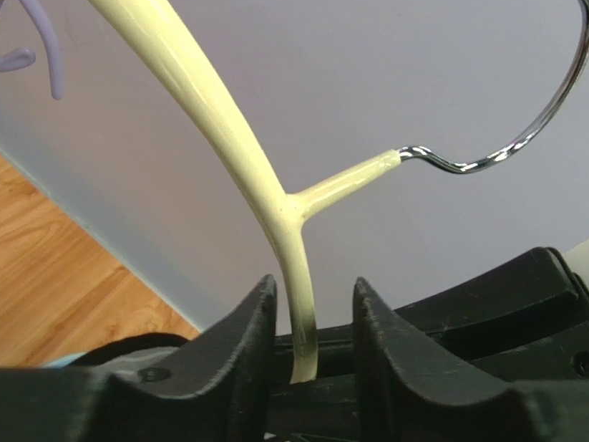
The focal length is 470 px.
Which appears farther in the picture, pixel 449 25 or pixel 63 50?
pixel 63 50

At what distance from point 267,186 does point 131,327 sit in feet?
2.03

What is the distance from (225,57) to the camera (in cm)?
57.6

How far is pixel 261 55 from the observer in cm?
56.3

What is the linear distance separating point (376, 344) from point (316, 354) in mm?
65

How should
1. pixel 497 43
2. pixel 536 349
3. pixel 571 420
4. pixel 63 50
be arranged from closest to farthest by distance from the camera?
pixel 571 420
pixel 536 349
pixel 497 43
pixel 63 50

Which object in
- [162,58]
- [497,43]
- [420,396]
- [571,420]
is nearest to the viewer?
[571,420]

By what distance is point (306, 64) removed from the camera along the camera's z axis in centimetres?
55.2

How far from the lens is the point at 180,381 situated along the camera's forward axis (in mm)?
71

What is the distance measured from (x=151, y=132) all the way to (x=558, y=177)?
0.53 m

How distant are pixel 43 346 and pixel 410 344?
0.60 metres

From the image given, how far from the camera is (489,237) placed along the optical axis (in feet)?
1.95

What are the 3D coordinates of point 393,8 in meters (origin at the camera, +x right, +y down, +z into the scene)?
(0.108, -0.231, 0.501)

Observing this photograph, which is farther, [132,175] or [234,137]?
[132,175]

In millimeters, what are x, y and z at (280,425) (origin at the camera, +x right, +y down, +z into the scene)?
(-4, 68, 153)

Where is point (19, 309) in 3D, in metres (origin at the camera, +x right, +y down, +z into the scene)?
(-0.336, 0.108, 0.580)

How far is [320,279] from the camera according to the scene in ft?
2.28

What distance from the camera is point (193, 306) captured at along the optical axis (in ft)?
2.50

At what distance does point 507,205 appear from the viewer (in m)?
0.57

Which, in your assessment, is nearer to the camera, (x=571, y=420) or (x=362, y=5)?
(x=571, y=420)

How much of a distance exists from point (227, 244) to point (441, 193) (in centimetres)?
32.1

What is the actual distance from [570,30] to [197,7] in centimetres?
41.4

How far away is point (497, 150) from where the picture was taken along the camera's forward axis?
21.21 inches
